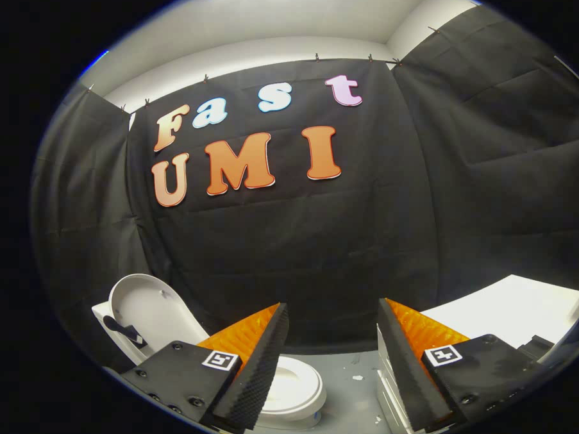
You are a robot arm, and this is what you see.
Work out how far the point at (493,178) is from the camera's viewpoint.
0.581 metres

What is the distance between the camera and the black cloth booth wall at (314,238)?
1.054 metres

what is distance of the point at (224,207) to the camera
1.127 metres

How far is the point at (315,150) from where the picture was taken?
1.058 metres

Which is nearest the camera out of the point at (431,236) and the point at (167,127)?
the point at (431,236)

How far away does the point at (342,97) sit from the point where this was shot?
1.041 metres

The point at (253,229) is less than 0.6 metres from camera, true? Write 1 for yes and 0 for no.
0

